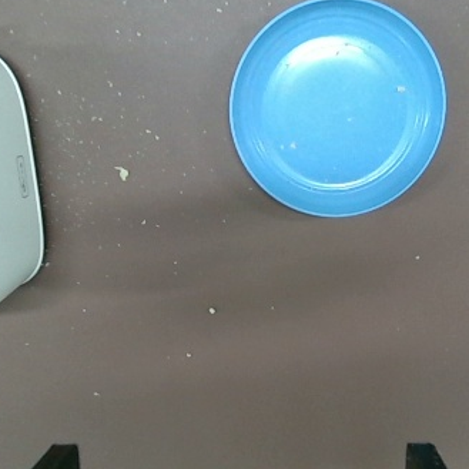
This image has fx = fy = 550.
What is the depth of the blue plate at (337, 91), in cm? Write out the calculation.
Actual size: about 19.8 cm
Edges: (230, 106), (445, 106)
Size in pixels = 445 - 230 = 215 px
Depth = focal length * actual size / size in pixels = 550 * 19.8 / 215 = 50.7 cm
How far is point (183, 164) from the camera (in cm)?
53.8
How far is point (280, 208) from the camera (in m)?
0.555
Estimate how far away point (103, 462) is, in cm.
63.8
